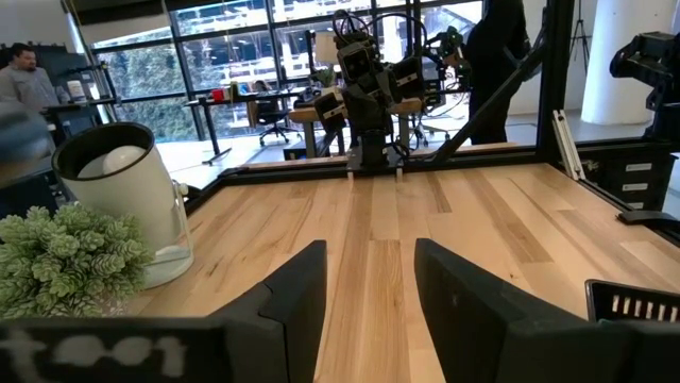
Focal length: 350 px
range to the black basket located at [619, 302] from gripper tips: 27 cm
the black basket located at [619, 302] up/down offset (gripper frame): 12 cm down
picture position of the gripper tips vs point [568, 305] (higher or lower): higher
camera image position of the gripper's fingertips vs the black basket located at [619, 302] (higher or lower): higher
